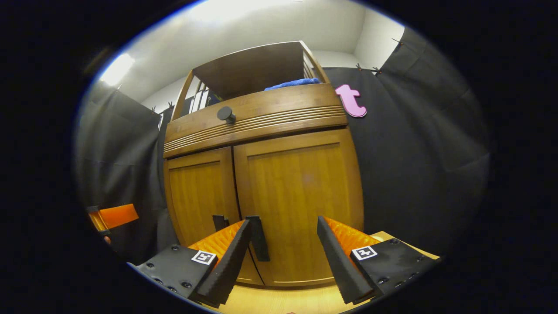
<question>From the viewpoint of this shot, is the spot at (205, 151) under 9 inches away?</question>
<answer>no</answer>
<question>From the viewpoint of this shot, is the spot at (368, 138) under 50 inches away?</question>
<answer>yes</answer>
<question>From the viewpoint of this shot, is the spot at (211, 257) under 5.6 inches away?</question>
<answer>yes</answer>
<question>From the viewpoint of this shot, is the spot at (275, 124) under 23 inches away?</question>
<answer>yes</answer>
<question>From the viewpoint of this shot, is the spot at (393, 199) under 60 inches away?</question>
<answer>yes</answer>
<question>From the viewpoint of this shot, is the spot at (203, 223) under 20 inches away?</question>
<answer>yes</answer>
